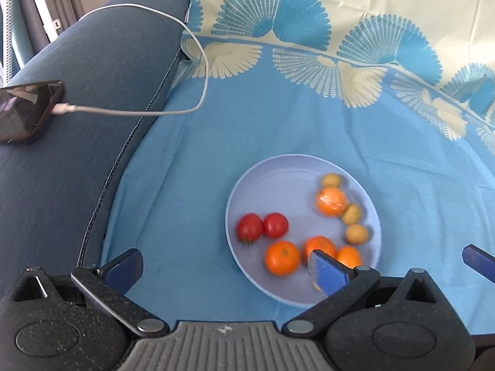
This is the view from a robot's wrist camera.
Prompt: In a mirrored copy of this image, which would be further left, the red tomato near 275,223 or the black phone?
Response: the red tomato

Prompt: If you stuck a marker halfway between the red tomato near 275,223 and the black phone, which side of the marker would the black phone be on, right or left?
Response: left

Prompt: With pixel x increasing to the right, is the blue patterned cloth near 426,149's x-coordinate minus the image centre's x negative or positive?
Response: positive

